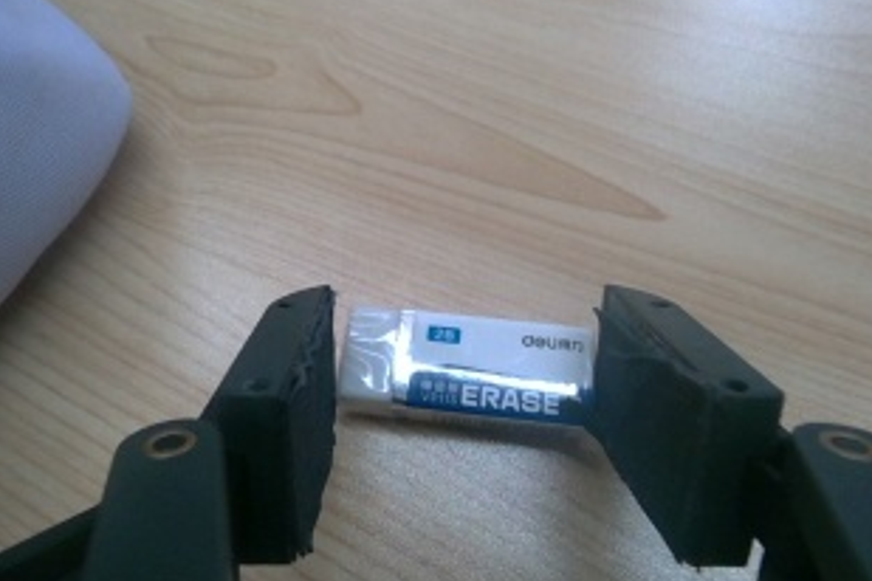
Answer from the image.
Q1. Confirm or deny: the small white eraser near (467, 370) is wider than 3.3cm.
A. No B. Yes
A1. A. No

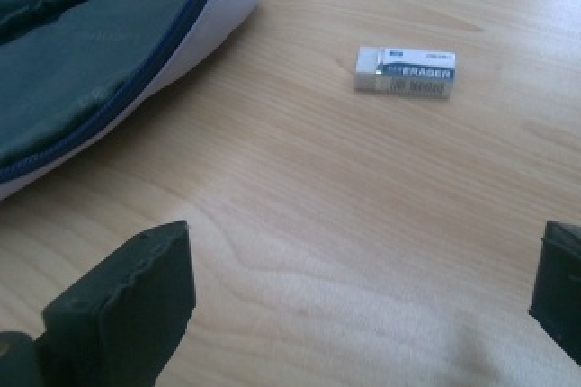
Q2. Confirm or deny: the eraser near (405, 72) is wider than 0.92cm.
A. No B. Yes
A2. B. Yes

